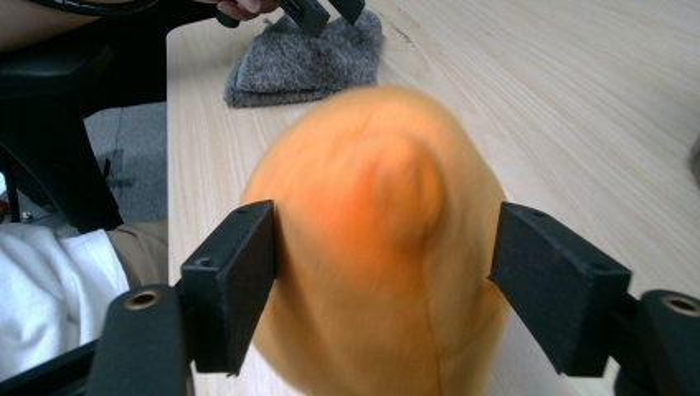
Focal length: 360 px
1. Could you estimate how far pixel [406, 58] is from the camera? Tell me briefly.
In this image, the depth of pixel [406, 58] is roughly 37.1cm.
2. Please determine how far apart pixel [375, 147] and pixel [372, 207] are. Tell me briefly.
The straight-line distance between pixel [375, 147] and pixel [372, 207] is 1.5cm.
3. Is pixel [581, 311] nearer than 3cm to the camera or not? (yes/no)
no
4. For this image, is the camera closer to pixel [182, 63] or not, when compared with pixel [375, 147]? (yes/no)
no
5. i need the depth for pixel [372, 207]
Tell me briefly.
The range from the camera to pixel [372, 207] is 8.9cm.
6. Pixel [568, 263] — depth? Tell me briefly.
Measured from the camera, pixel [568, 263] is 7.1cm away.
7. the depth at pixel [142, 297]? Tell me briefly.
The range from the camera to pixel [142, 297] is 6.5cm.
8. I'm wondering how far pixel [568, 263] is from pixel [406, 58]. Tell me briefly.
In the real scene, pixel [406, 58] and pixel [568, 263] are separated by 33.9cm, point to point.
